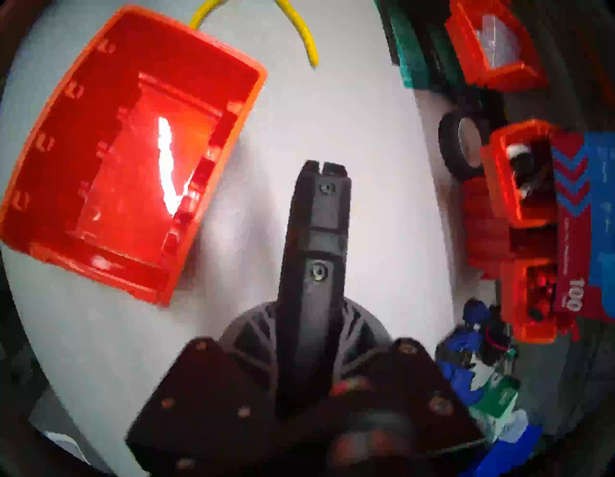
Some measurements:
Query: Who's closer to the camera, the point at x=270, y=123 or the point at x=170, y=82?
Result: point at x=170, y=82
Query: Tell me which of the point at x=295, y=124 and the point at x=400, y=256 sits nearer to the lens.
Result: point at x=295, y=124
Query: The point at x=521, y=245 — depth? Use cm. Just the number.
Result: 28.9
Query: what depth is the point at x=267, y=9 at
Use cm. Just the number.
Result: 20.8
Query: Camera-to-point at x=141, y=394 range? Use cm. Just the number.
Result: 16.3
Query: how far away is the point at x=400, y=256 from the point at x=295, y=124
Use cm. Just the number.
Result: 19.7
